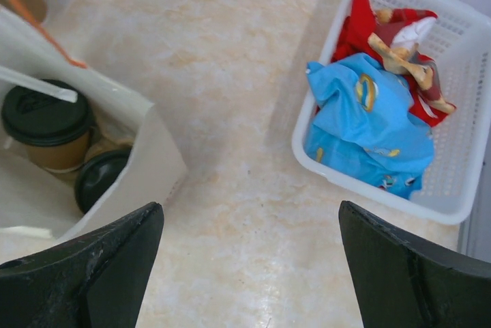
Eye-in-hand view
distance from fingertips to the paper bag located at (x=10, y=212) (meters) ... 0.190
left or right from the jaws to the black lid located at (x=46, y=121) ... left
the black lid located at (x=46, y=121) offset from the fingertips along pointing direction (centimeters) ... 17.0
